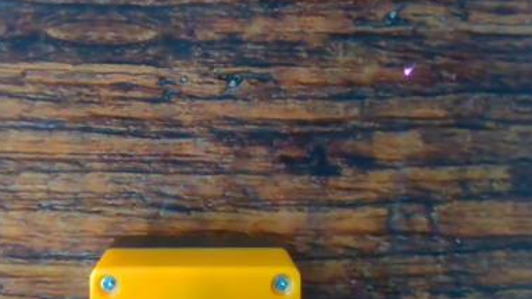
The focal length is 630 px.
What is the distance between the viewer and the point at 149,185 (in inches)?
11.97

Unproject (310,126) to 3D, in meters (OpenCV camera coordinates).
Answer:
(0.022, -0.012, 0.311)

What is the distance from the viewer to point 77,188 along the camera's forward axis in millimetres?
301

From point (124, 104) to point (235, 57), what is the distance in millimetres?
59

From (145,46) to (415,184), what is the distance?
0.489ft

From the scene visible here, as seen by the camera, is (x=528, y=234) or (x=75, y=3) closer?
(x=75, y=3)

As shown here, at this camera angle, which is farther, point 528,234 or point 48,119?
point 528,234

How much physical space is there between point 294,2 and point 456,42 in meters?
0.082

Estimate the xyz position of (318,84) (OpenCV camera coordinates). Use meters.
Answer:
(0.026, -0.032, 0.312)

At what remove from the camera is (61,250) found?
300 millimetres

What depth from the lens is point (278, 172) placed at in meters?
0.310

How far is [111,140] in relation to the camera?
0.992ft

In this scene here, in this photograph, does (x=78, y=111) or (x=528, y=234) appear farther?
(x=528, y=234)

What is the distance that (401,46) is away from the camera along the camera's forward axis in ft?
1.035

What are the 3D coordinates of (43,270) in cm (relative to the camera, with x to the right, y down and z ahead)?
(-10.9, 5.9, 29.9)

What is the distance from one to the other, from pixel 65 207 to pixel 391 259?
0.161m

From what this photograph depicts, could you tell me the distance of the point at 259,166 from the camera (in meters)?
0.309

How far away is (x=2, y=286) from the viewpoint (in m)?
0.297

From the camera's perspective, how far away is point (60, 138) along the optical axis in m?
0.300

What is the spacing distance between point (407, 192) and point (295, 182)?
55mm

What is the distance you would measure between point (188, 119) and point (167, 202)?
4.2cm
